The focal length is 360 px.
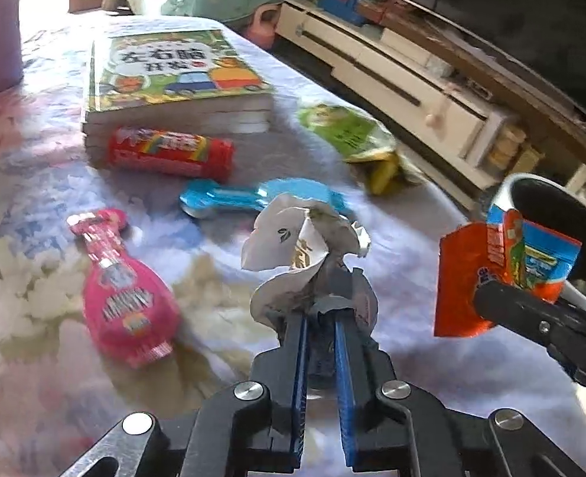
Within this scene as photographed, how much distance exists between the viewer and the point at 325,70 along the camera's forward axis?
155.0 centimetres

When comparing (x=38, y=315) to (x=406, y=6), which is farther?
(x=406, y=6)

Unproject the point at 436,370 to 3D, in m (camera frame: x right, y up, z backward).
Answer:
(0.080, -0.075, -0.190)

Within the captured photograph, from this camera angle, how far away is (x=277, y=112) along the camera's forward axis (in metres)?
0.337

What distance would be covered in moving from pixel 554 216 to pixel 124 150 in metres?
0.441

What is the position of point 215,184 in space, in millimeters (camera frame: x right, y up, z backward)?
(-53, 36, -247)

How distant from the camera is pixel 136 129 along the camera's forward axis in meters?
0.246

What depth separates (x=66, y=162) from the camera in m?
0.239

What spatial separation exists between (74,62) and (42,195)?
0.757 feet

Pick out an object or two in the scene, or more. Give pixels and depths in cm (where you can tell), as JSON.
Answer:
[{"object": "blue toy", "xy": [256, 194], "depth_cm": 24.4}, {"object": "red candy tube", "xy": [171, 151], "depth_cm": 24.2}, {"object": "crumpled green wrapper", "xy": [357, 138], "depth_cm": 29.2}, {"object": "crumpled white wrapper", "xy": [300, 245]}, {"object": "TV cabinet", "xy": [404, 82], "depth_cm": 123.6}, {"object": "pink candy pack", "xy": [123, 295], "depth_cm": 16.4}]

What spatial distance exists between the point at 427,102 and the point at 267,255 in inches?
48.86

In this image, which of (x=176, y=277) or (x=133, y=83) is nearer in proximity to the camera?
(x=176, y=277)

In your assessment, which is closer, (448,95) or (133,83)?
(133,83)

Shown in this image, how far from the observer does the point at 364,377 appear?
8.7 centimetres

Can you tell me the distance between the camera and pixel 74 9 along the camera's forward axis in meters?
1.656

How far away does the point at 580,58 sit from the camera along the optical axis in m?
0.842

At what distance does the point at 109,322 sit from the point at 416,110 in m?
1.314

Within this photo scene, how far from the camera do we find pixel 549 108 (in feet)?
3.089
